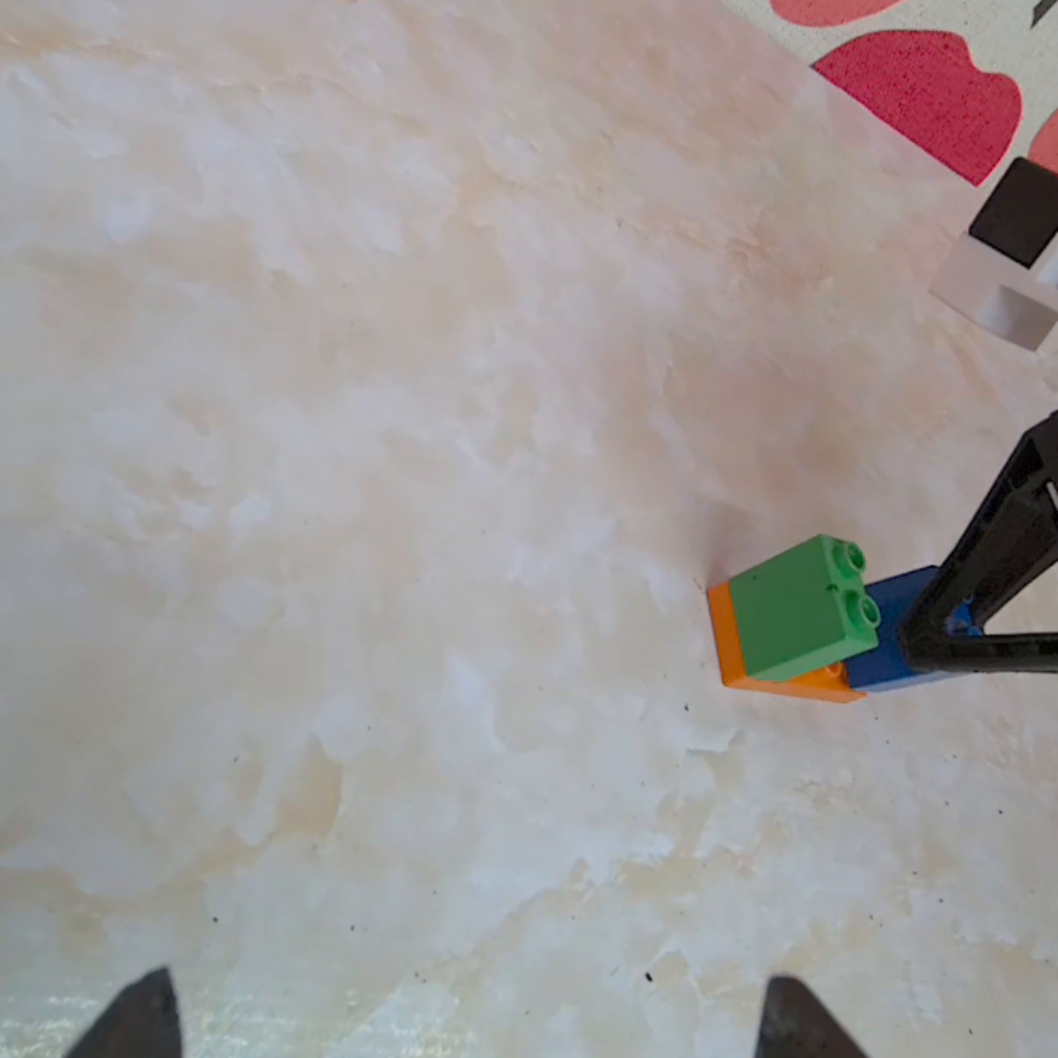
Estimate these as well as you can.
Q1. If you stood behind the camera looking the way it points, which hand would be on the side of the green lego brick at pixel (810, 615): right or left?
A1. Right.

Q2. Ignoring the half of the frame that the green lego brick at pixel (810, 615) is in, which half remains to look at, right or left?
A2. Left.

